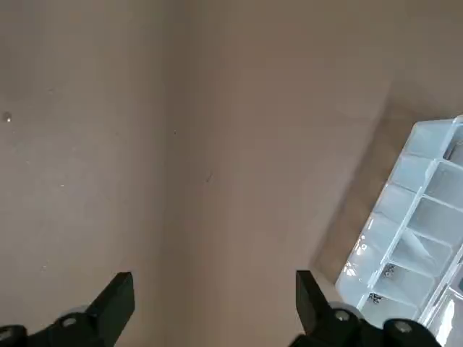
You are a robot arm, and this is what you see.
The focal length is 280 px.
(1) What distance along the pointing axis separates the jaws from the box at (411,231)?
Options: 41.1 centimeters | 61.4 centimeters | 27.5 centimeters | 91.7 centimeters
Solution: 27.5 centimeters
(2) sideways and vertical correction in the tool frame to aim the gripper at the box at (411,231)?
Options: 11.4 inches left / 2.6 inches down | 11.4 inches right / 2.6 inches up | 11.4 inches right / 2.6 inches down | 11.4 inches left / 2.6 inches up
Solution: 11.4 inches right / 2.6 inches down
